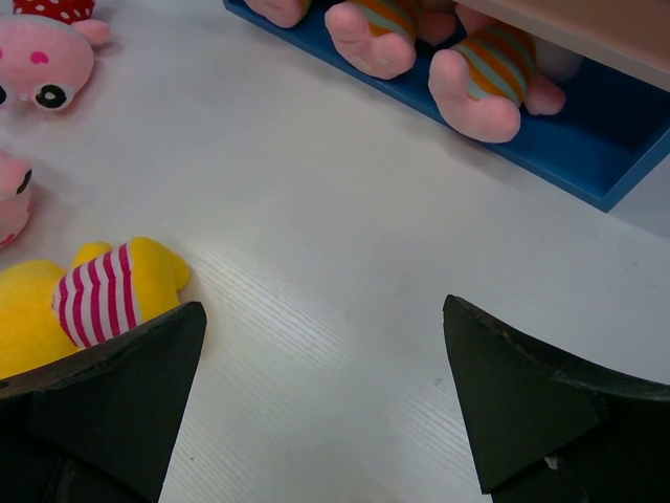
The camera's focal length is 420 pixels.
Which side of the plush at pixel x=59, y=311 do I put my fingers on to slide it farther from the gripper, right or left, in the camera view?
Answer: right
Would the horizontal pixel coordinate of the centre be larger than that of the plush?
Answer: yes
